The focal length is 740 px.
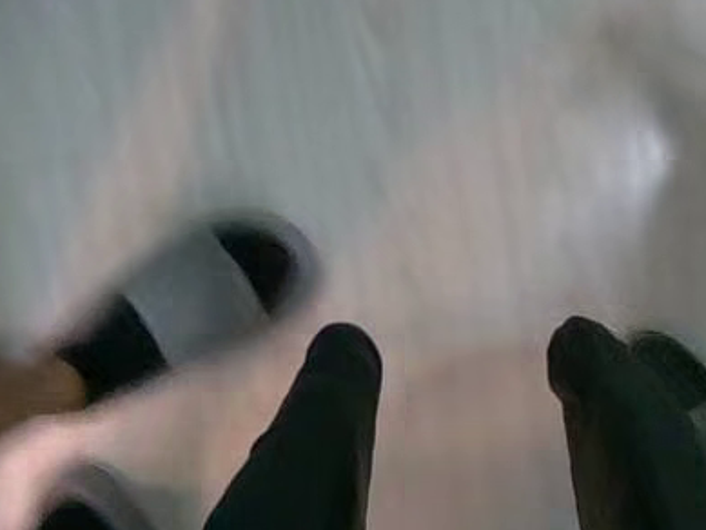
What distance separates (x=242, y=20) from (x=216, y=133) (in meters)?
0.10

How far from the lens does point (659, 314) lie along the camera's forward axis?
0.59m

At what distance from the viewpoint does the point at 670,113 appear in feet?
1.88

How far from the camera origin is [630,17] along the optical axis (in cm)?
57.5

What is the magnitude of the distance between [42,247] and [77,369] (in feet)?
0.65

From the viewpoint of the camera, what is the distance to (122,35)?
2.228 ft

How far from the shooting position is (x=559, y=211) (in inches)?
23.44

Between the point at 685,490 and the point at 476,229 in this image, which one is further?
the point at 476,229

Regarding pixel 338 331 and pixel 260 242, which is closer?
pixel 338 331

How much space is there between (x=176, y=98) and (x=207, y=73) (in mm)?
36

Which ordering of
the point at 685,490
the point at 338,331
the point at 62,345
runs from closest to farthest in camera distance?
the point at 685,490 < the point at 338,331 < the point at 62,345

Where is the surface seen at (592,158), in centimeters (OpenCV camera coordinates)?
(19.4, -8.6, 58.8)

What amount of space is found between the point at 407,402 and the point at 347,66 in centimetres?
29.0

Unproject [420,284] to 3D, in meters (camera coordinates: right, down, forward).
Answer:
(0.056, 0.016, 0.624)

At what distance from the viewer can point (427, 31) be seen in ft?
2.01

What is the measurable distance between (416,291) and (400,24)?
22.5 cm

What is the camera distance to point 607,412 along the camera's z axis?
8.0 cm

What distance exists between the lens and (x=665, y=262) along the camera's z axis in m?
0.58

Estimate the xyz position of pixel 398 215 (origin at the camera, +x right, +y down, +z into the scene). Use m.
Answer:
(0.038, -0.042, 0.626)

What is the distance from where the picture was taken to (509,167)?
60.3 cm

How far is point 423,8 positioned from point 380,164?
0.14 metres

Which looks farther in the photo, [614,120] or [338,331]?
[614,120]

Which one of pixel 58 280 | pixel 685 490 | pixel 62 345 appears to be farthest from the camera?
pixel 58 280
